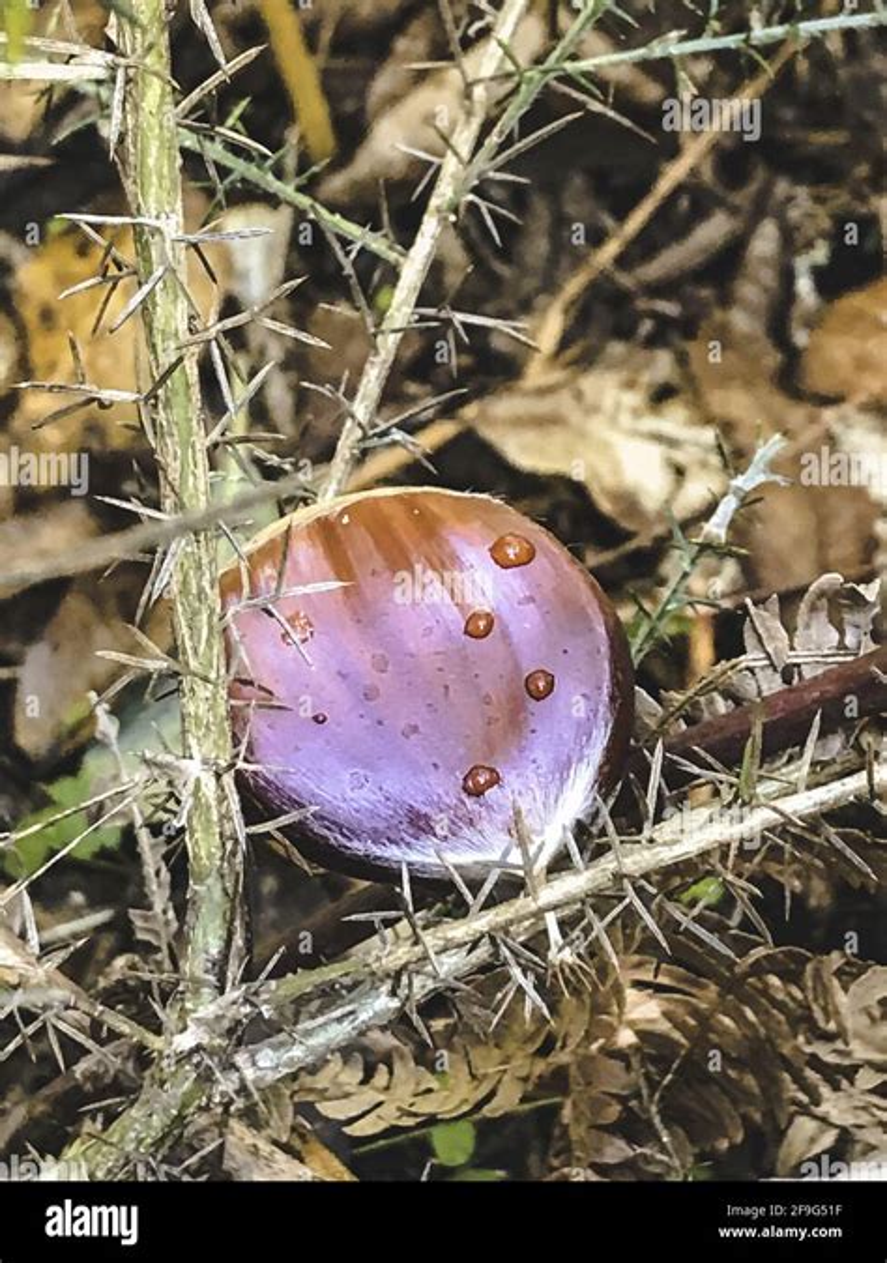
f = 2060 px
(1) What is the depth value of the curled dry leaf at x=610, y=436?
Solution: 17.3 cm or so.
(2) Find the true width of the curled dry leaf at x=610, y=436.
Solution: Maybe 1.4 cm.
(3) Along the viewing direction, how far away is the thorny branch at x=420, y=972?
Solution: Looks like 14.7 cm.
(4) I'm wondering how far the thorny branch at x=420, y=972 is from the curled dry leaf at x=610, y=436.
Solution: I get 5.1 cm.
